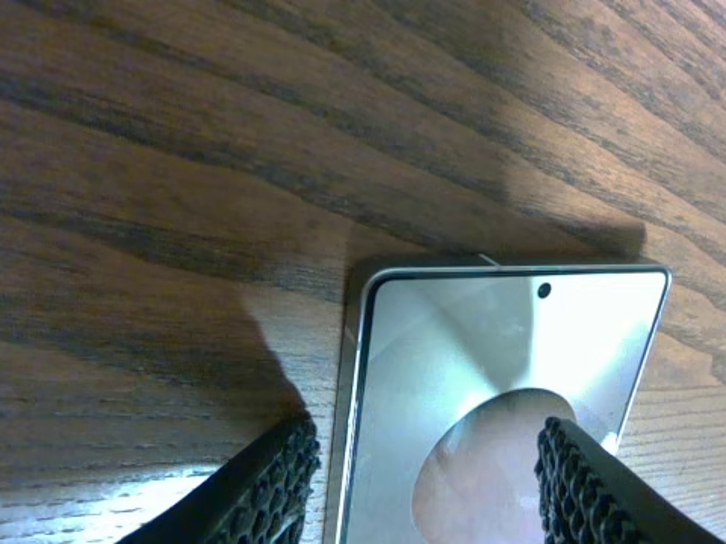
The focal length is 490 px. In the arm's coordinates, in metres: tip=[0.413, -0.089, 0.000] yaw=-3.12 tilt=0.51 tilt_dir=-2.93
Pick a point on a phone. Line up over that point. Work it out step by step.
Phone: at (468, 333)
Where the gripper would land: (408, 429)
Offset right in the image ≈ 0.012 m
Offset up in the image ≈ 0.020 m
Image right, in the arm's axes = (cos(yaw), sin(yaw)) = (cos(-3.12), sin(-3.12)) = (-1.000, -0.022)
Image up, in the arm's axes = (-sin(yaw), cos(yaw)) = (0.022, -1.000)
Move = offset right × image right + offset up × image up = 0.012 × (-1.000, -0.022) + 0.020 × (0.022, -1.000) = (-0.012, -0.020) m
New position = tip + move = (0.413, -0.089) + (-0.012, -0.020) = (0.401, -0.109) m
Distance to move = √((-0.012)² + (-0.020)²) = 0.023 m
Lined up to begin with (within 0.02 m)? 0.023 ≥ 0.02, so no
